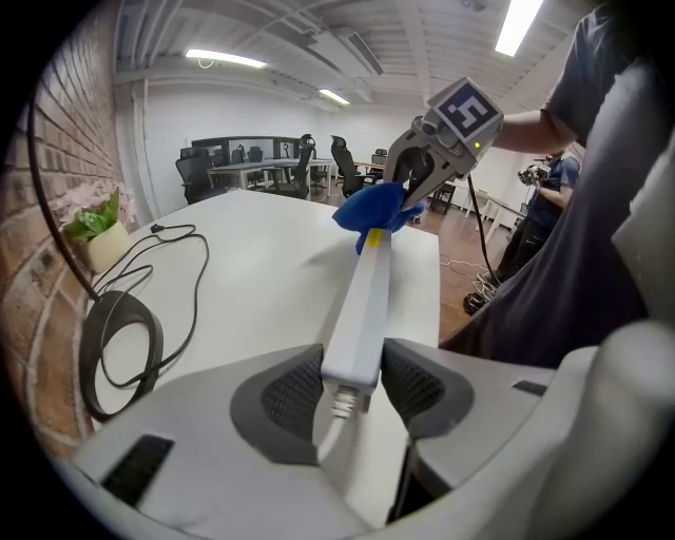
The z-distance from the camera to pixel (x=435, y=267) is 10.2 inches.
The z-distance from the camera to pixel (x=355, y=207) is 7.8 inches.
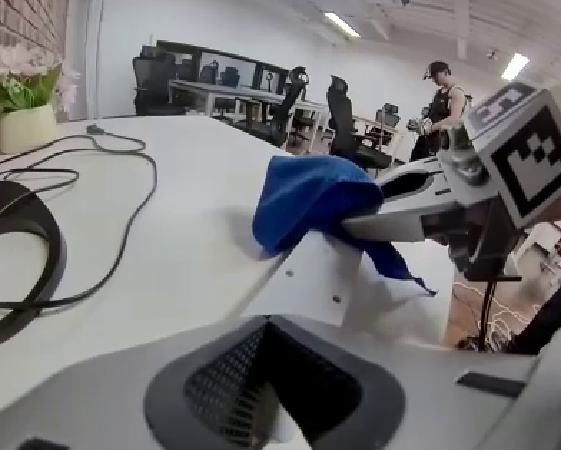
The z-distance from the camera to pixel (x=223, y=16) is 106.8 inches.
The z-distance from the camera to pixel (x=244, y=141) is 20.1 inches.
